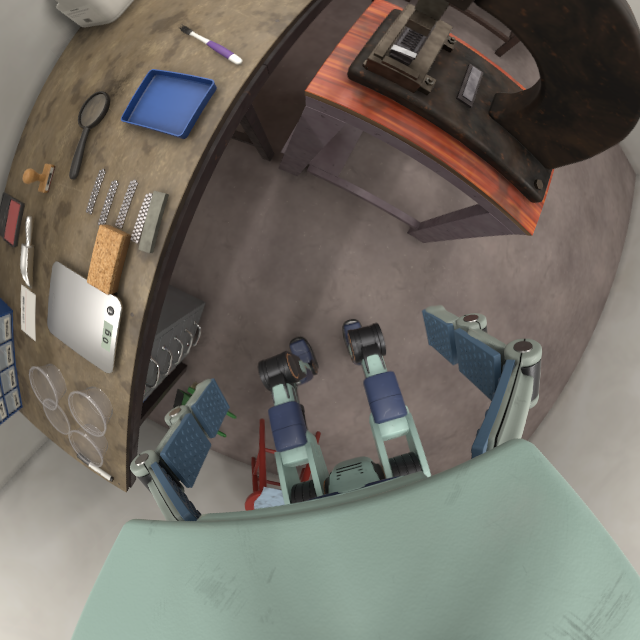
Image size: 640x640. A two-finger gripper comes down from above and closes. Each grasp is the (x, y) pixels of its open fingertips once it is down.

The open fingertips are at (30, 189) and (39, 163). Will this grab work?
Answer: Yes

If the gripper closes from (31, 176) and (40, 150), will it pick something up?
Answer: No

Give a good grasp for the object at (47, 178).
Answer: [[35, 165], [36, 187]]

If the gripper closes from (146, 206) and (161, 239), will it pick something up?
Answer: Yes

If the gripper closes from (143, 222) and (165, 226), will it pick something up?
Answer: Yes

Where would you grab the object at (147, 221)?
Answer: [[143, 219], [165, 225]]

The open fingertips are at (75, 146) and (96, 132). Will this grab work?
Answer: Yes

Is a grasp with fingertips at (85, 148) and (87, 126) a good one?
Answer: No

